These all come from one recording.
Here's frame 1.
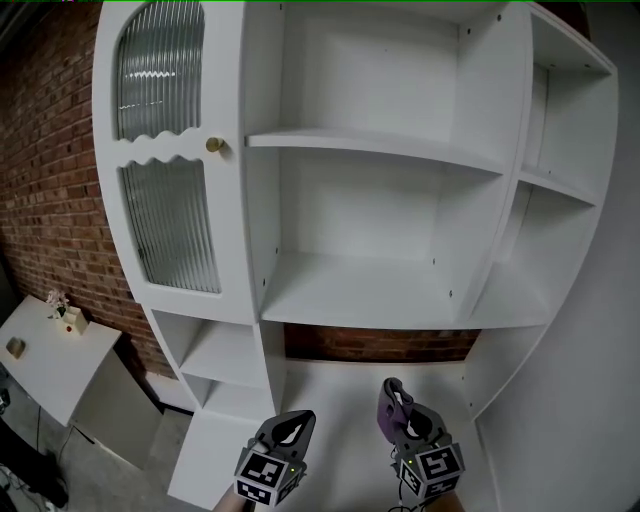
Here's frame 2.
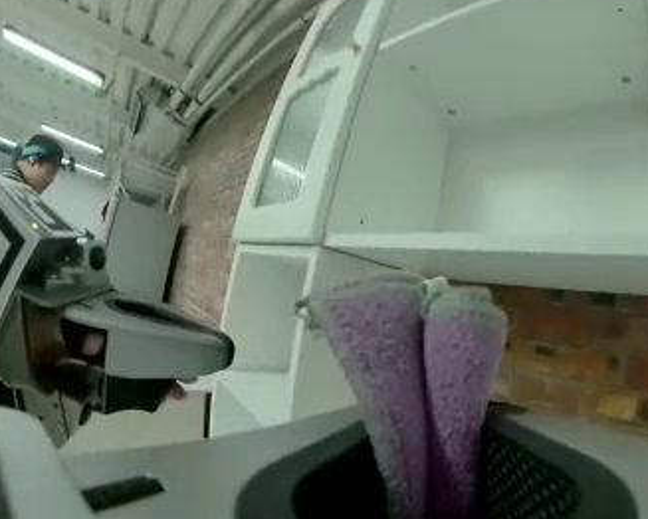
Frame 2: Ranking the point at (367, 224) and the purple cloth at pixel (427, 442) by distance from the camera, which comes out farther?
The point at (367, 224)
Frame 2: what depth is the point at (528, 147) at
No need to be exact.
Approximately 0.41 m
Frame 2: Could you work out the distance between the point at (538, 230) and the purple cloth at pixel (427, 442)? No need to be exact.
Approximately 0.43 m
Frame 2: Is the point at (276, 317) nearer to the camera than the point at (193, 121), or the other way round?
The point at (276, 317)
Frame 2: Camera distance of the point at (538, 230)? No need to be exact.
Approximately 0.38 m
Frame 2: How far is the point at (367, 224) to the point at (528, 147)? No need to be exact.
Approximately 0.32 m
